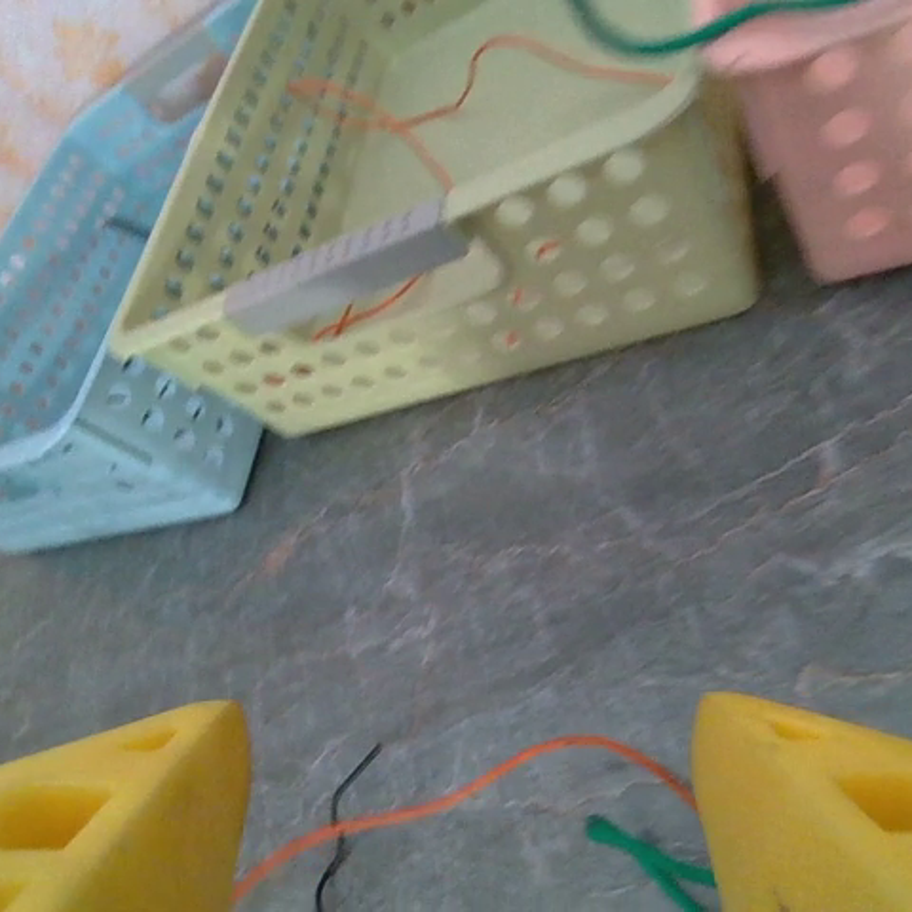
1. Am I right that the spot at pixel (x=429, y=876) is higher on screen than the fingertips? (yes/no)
No
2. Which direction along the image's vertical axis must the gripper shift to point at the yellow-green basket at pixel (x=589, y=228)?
Up
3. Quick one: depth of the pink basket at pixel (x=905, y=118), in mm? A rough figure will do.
Around 152 mm
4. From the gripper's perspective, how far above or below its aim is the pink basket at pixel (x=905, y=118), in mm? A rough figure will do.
68 mm up
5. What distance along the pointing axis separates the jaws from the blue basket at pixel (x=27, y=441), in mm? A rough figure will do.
Around 166 mm
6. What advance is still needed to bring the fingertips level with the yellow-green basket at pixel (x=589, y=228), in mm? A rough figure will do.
Around 125 mm
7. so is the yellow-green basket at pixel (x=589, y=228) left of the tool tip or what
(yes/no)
No
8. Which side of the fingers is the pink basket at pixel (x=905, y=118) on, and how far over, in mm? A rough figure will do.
91 mm to the right
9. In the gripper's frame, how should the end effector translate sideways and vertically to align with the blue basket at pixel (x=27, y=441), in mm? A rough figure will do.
154 mm to the left, then 38 mm down
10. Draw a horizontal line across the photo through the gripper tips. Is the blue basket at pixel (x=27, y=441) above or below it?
Above
